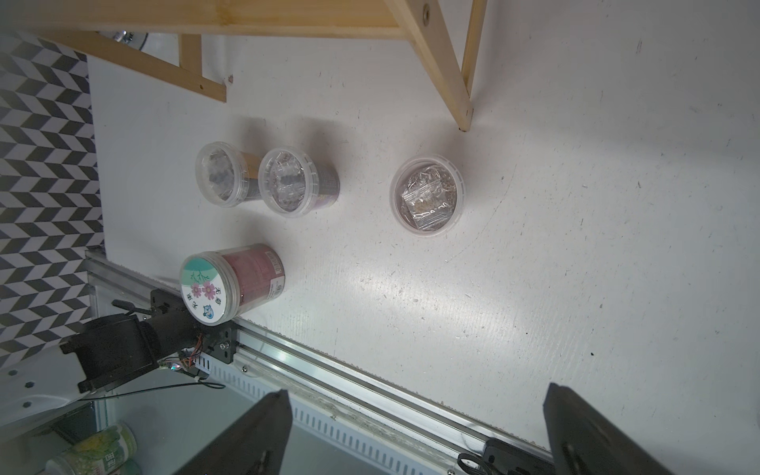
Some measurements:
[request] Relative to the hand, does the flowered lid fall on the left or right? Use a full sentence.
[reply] Relative to the end effector, the flowered lid falls on the left.
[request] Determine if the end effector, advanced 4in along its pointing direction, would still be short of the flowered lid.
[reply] yes
